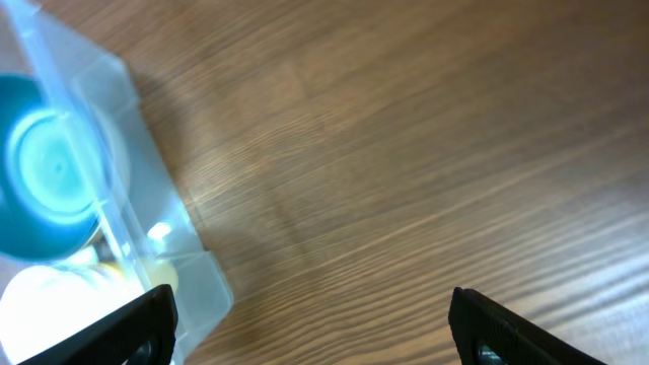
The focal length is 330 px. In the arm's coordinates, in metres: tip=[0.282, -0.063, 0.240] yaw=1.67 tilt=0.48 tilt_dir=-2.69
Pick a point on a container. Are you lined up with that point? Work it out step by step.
Container: at (82, 206)
Where the gripper would land: (366, 220)
Offset right in the image ≈ -0.334 m
Offset up in the image ≈ 0.012 m
Image right, in the arm's axes = (cos(yaw), sin(yaw)) = (cos(1.67), sin(1.67)) = (-0.099, 0.995)
Image up, in the arm's axes = (-sin(yaw), cos(yaw)) = (-0.995, -0.099)
Move = offset right × image right + offset up × image up = -0.334 × (-0.099, 0.995) + 0.012 × (-0.995, -0.099) = (0.021, -0.334) m
New position = tip + move = (0.282, -0.063) + (0.021, -0.334) = (0.303, -0.397) m
Distance to move = √(0.021² + (-0.334)²) = 0.335 m
Lined up (within 0.02 m)? 0.335 ≥ 0.02, so no
